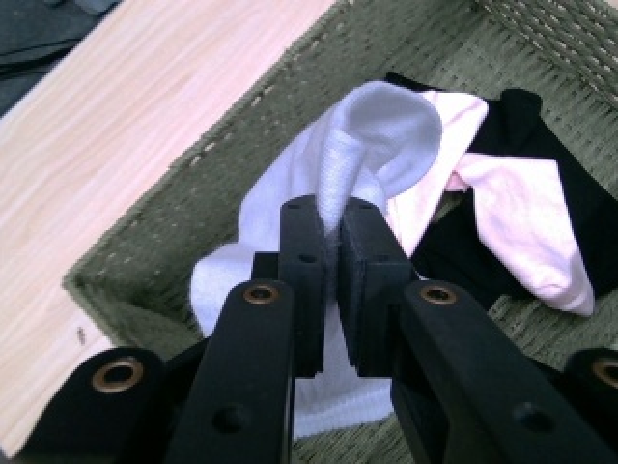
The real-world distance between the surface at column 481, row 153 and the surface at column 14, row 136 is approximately 43.0 centimetres.
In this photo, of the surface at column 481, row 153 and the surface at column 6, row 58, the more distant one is the surface at column 6, row 58.
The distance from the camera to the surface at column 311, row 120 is 33.8 centimetres.
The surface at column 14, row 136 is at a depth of 39.9 centimetres.
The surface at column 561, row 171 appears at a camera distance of 33.2 centimetres.
